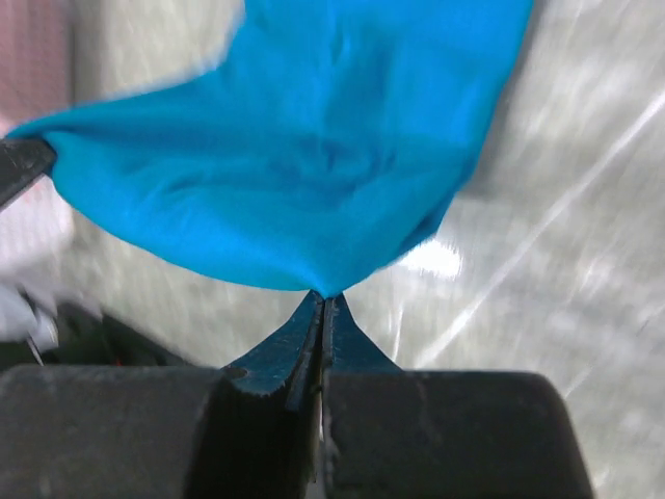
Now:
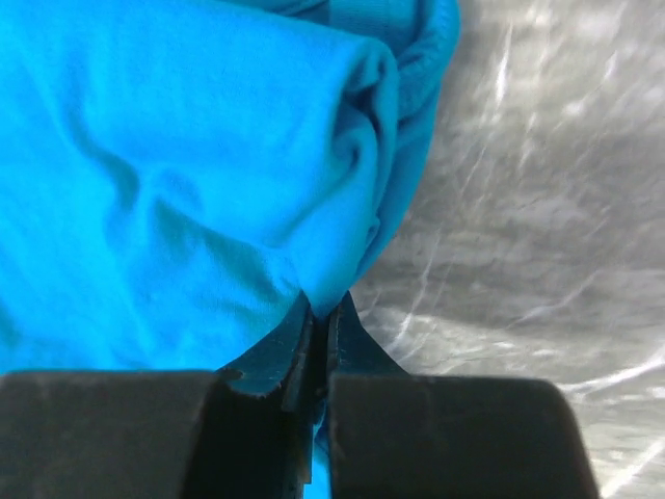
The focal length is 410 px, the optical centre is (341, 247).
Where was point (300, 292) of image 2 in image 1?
moved
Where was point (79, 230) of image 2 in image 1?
out of view
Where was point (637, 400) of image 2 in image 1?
out of view
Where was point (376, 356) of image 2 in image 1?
on the gripper
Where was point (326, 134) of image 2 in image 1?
out of view
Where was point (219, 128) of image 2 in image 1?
out of view
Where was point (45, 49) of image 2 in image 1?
out of view
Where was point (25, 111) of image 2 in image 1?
out of view
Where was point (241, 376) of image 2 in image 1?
on the gripper
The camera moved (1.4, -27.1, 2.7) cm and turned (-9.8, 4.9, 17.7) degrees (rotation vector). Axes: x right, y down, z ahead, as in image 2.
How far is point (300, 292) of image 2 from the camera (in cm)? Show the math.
In image 1: it moved, so can't triangulate
Depth ≈ 13.6 cm
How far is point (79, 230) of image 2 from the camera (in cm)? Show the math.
In image 1: out of view, so can't triangulate
Depth ≈ 16.4 cm
